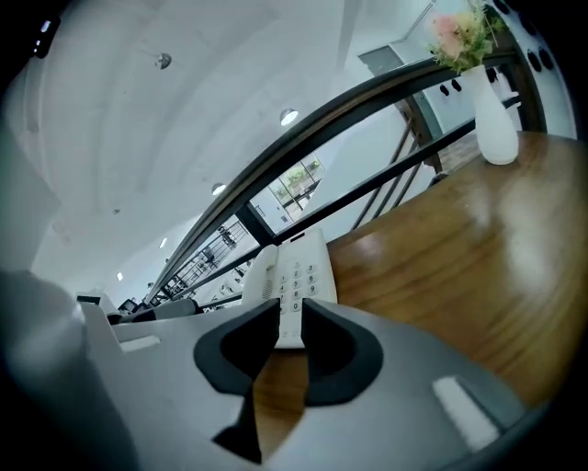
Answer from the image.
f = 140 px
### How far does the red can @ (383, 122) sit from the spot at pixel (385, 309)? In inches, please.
can't see any red can

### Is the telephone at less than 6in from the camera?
nope

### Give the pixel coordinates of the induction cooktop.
not in the image

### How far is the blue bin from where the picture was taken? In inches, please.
not in this picture

